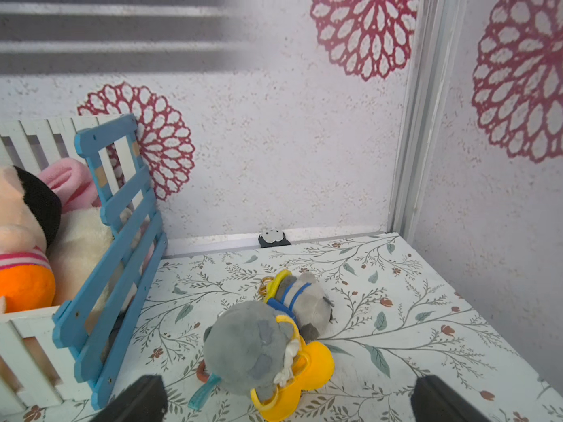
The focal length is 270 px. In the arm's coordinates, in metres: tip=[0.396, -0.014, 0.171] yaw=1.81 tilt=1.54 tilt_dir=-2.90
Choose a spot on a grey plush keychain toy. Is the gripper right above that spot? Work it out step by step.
Grey plush keychain toy: at (252, 348)
Going straight down, the gripper lands: below the picture
Gap right in the picture ≈ -0.032 m
Gap up in the picture ≈ 0.099 m
Picture right, in the arm's axes = (cos(yaw), sin(yaw)) = (cos(1.81), sin(1.81)) = (-0.237, 0.972)
Picture up, in the arm's axes = (-sin(yaw), cos(yaw)) = (-0.972, -0.237)
Move = gap right · picture right + gap up · picture up = -0.032 · (-0.237, 0.972) + 0.099 · (-0.972, -0.237) = (-0.089, -0.055) m
New position = tip + move = (0.396, -0.014) + (-0.089, -0.055) = (0.307, -0.069) m
Distance to move = √((-0.089)² + (-0.055)²) = 0.105 m
Lined up (within 0.02 m)? 0.105 ≥ 0.02, so no
